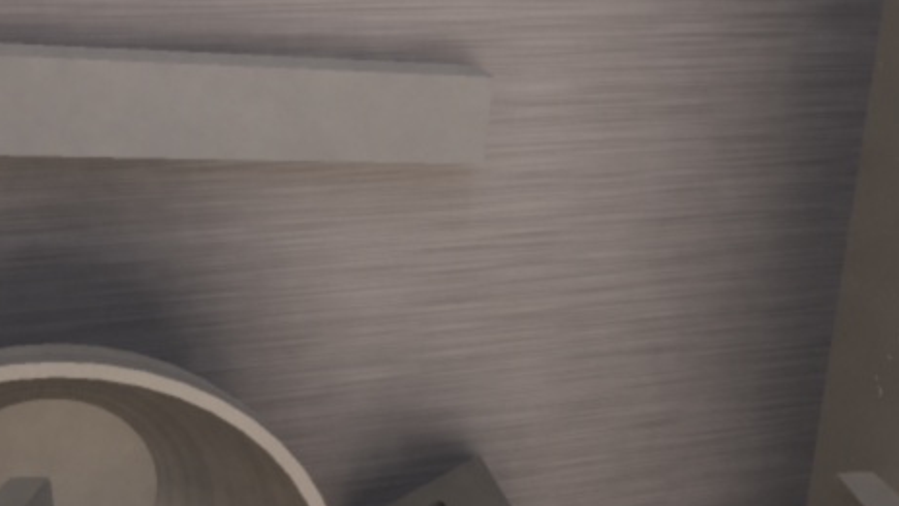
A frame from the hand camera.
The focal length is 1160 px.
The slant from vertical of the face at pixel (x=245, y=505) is 38 deg.
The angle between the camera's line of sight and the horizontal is 62 deg.
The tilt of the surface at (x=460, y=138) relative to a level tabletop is 0 deg.
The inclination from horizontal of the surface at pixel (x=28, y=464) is 0 deg.
